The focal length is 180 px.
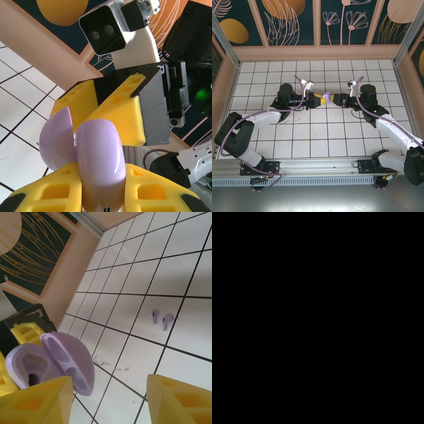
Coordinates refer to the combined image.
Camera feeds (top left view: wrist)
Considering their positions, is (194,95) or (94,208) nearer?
(94,208)

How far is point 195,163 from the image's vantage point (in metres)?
0.393

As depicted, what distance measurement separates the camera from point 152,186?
70mm

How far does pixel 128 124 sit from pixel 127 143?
1.3 centimetres

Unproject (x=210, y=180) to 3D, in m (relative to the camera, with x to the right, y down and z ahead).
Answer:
(0.511, 0.366, 0.887)

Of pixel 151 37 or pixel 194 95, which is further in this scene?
pixel 194 95

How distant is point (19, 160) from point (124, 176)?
308 millimetres

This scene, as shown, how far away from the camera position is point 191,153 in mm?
409

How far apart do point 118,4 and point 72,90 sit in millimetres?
86

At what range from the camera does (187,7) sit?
19.4 centimetres

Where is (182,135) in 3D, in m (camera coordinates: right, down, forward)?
(0.318, 0.124, 0.752)

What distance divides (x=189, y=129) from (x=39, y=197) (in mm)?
770

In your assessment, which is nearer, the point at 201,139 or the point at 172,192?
the point at 172,192

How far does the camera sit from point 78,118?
164 millimetres

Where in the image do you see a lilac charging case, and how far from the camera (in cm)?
(100,157), 7.1 cm

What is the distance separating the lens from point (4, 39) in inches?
25.02

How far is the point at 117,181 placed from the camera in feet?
0.228

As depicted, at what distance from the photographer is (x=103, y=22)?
0.161 m
